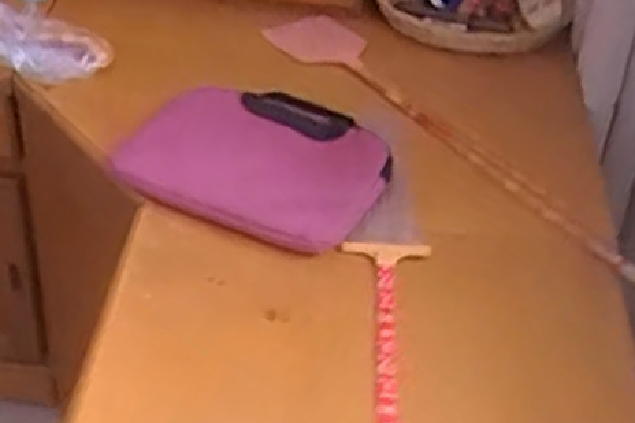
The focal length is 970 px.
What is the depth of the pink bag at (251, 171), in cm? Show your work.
Edges: (145, 120), (377, 203)
Real size ~ 27.6 cm
Size in the image = sqrt((377 - 145)**2 + (203 - 120)**2) = 246 px
Depth = focal length * real size / size in the image = 970 * 27.6 / 246 = 108.8 cm
